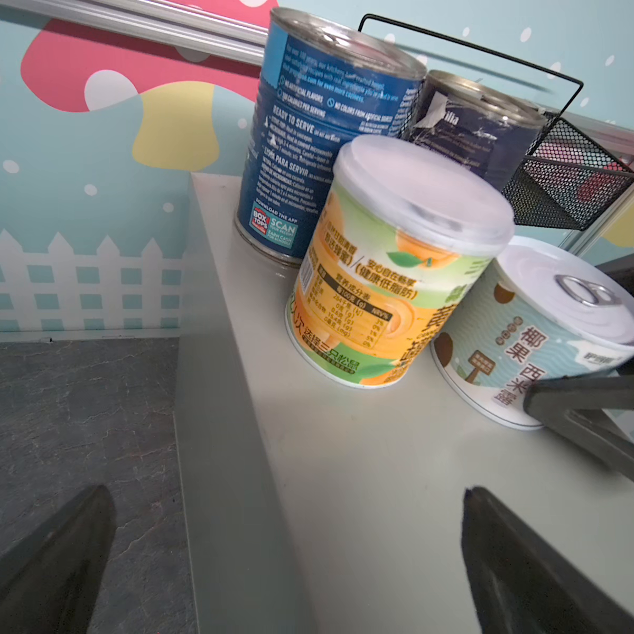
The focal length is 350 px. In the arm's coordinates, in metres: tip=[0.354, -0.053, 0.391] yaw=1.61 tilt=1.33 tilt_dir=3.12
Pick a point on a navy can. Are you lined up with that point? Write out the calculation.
Navy can: pixel (339, 82)
Spot straight below the gripper: (257, 553)
Gap right in the picture ~ 0.010 m
Gap up in the picture ~ 0.146 m
Picture right, in the arm's axes = (cos(yaw), sin(yaw)) = (cos(1.61), sin(1.61)) = (-0.039, 0.999)
Picture up, in the arm's axes = (-sin(yaw), cos(yaw)) = (-0.999, -0.039)
Move = gap right * picture right + gap up * picture up = 0.010 * (-0.039, 0.999) + 0.146 * (-0.999, -0.039) = (-0.146, 0.004) m
New position = tip + move = (0.354, -0.053) + (-0.146, 0.004) = (0.208, -0.049) m
Length of the move = sqrt((-0.146)**2 + 0.004**2) = 0.146 m
Lined up (within 0.02 m)? 0.146 >= 0.02, so no
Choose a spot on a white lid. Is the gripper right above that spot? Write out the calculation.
White lid: pixel (417, 190)
Spot straight below the gripper: (257, 553)
Gap right in the picture ~ 0.037 m
Gap up in the picture ~ 0.085 m
Picture right, in the arm's axes = (cos(yaw), sin(yaw)) = (cos(1.61), sin(1.61)) = (-0.039, 0.999)
Picture up, in the arm's axes = (-sin(yaw), cos(yaw)) = (-0.999, -0.039)
Move = gap right * picture right + gap up * picture up = 0.037 * (-0.039, 0.999) + 0.085 * (-0.999, -0.039) = (-0.086, 0.034) m
New position = tip + move = (0.354, -0.053) + (-0.086, 0.034) = (0.268, -0.019) m
Length of the move = sqrt((-0.086)**2 + 0.034**2) = 0.092 m
Lined up (within 0.02 m)? 0.092 >= 0.02, so no
